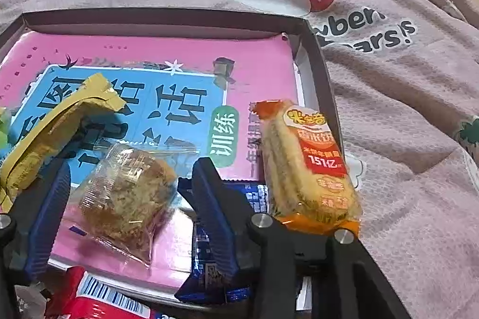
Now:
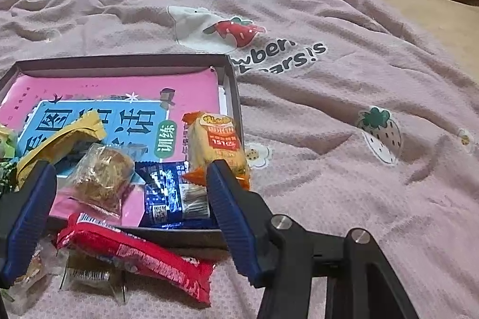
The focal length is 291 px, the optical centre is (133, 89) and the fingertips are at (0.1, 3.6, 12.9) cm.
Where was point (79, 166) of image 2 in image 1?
[91, 177]
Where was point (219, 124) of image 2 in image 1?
[310, 125]
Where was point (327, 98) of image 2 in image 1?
[426, 96]
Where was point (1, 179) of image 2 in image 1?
out of view
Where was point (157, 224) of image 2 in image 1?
[211, 293]
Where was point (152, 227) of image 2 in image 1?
[203, 303]
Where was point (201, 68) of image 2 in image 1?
[269, 34]
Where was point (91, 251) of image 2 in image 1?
out of view
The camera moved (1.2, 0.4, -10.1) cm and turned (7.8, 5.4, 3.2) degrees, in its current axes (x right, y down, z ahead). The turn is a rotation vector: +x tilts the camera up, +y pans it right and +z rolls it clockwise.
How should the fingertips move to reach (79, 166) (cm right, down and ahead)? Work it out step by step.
In image 1: (91, 177)
Lens distortion: small
Corrected for the turn = (91, 177) rotated by (-7.8, -5.4, -3.2) degrees = (66, 228)
Shift in y = 228 - 166 = 62 px
Pixels from centre = 228 - 89 = 139 px
Depth = (focal length * move down - pixels from centre * move ahead) / shift = (291 * 0.4 - 139 * (-10.1)) / 62 = (116.4 - (-1403.9)) / 62 = 1520.3 / 62 = 24.5 cm
Right of the camera: about -4.7 cm
Down from the camera: about 6.7 cm
From the fingertips = (right, down, depth) - fingertips = (-4.7, 6.7, 24.5) - (0.1, 3.6, 12.9) = (-4.8, 3.1, 11.6) cm
Between the fingers? no
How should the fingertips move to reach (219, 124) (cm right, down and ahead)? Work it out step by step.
In image 1: (310, 125)
Lens distortion: too large to triangulate
Depth by eye: about 24.8 cm
Right of the camera: about 7.6 cm
Down from the camera: about 3.0 cm
From the fingertips = (right, down, depth) - fingertips = (7.6, 3.0, 24.8) - (0.1, 3.6, 12.9) = (7.5, -0.6, 11.9) cm
Between the fingers? no
